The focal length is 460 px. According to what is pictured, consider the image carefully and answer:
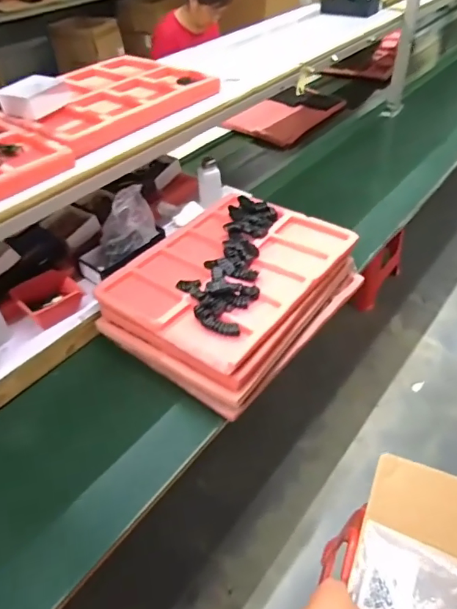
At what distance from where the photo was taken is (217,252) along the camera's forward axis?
1040 mm

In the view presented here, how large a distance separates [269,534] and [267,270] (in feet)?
2.908

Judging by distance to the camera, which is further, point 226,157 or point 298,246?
point 226,157

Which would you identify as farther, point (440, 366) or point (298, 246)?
point (440, 366)

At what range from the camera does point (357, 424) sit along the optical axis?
1.636m

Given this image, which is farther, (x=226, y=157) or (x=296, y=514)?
(x=226, y=157)

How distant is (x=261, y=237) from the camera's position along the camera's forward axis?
1.096m

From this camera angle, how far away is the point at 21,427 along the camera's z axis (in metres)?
0.950

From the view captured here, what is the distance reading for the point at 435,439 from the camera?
1.585m

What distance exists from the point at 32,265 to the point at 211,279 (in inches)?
15.91

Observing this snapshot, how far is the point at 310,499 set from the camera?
147.6cm

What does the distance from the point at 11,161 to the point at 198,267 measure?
41.3 cm

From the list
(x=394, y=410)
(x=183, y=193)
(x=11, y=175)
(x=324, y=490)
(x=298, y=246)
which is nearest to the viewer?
(x=11, y=175)

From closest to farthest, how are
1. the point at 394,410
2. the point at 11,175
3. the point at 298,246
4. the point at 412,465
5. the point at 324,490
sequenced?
the point at 412,465, the point at 11,175, the point at 298,246, the point at 324,490, the point at 394,410

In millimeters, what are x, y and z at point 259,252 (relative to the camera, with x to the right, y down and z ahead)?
(70, -117, 1037)

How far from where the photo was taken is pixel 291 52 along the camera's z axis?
1687 mm

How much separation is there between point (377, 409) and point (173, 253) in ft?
3.446

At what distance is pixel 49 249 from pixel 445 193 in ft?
6.754

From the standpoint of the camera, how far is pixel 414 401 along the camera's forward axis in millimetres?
1707

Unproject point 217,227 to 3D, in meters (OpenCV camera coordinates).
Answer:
(-0.026, -0.187, 1.110)

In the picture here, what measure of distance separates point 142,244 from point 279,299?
1.178 feet

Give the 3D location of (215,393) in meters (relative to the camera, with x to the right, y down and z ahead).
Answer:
(-0.024, 0.163, 0.834)

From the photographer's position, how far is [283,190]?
1.729 meters
